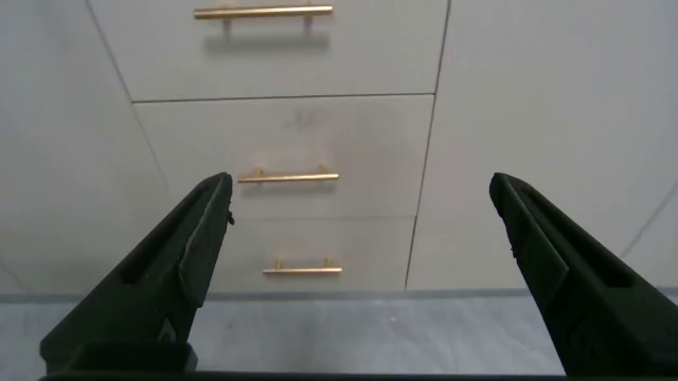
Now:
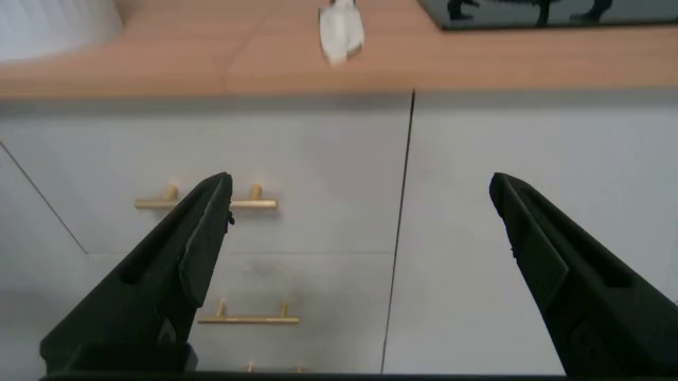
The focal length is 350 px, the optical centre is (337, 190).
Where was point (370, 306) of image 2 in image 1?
[401, 182]
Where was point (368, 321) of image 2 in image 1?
[397, 203]
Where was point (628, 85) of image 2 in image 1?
out of view
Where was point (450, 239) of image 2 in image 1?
[485, 90]
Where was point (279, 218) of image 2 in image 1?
[326, 54]
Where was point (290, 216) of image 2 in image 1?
[338, 51]
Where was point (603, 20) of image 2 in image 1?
out of view
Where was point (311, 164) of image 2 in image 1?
out of view
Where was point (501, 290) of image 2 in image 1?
[527, 162]
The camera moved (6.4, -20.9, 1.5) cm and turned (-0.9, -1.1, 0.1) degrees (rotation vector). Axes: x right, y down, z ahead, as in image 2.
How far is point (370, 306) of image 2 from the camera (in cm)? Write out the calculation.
In image 1: (401, 182)
Lens distortion: small
With the camera's turn undone = (401, 182) rotated by (0.9, 1.1, -0.1) degrees = (408, 176)
Disparity in y = 176 - 306 = -130 px
Pixels from centre = 176 - 190 = -14 px
Depth = (focal length * move down - pixels from centre * move ahead) / disparity = (350 * (-20.9) - (-14) * 1.5) / (-130) = (-7315 - (-21)) / (-130) = -7294 / (-130) = 56.1 cm
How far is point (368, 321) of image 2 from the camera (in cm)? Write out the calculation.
In image 1: (397, 203)
Lens distortion: small
With the camera's turn undone = (397, 203) rotated by (0.9, 1.1, -0.1) degrees = (404, 197)
Disparity in y = 197 - 321 = -124 px
Pixels from centre = 197 - 190 = 7 px
Depth = (focal length * move down - pixels from centre * move ahead) / disparity = (350 * (-20.9) - 7 * 1.5) / (-124) = (-7315 - 10.5) / (-124) = -7325.5 / (-124) = 59.1 cm
